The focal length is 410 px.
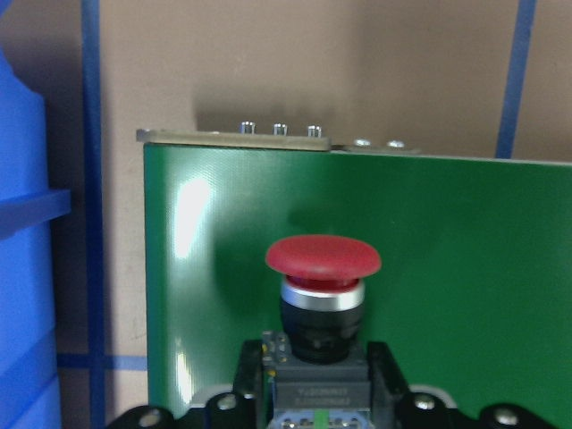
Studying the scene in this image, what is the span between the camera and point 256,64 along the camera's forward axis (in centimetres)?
23.3

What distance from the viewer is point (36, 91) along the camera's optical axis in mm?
232

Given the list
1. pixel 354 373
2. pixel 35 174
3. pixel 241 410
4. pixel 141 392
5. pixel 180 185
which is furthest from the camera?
pixel 141 392

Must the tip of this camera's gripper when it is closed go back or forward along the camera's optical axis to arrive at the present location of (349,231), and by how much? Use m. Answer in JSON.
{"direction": "forward", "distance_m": 0.023}

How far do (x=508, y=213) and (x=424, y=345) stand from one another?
0.235 feet

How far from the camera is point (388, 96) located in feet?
0.783

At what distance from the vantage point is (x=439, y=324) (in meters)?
0.194

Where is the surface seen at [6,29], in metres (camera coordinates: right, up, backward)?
(-0.154, 0.102, -0.225)

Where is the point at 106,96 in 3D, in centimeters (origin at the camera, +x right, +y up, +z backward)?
(-10.2, 6.8, -23.4)

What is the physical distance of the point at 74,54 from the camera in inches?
9.02

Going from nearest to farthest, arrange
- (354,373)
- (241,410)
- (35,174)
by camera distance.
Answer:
(241,410)
(354,373)
(35,174)

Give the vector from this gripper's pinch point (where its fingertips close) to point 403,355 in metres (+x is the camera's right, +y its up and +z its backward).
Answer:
(0.042, -0.008, -0.035)

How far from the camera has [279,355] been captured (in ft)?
0.464

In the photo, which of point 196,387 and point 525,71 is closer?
point 196,387

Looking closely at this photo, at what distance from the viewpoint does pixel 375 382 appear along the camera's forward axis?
12.9 centimetres

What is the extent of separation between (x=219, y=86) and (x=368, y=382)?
17.6 cm

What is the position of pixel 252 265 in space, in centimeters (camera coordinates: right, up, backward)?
(-1.6, -2.2, -18.4)

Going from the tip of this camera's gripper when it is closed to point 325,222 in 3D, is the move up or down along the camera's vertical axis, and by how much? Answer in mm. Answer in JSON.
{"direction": "up", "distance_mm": 55}

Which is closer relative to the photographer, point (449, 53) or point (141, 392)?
point (449, 53)

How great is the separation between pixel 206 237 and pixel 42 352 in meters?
0.139

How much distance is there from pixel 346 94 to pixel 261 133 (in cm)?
5.4

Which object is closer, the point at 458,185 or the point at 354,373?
the point at 354,373

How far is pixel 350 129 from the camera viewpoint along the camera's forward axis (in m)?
0.241

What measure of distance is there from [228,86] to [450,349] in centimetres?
18.0

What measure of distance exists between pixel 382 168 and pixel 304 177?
34mm

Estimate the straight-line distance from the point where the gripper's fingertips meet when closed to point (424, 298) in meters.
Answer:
0.062

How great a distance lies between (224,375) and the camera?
0.634 ft
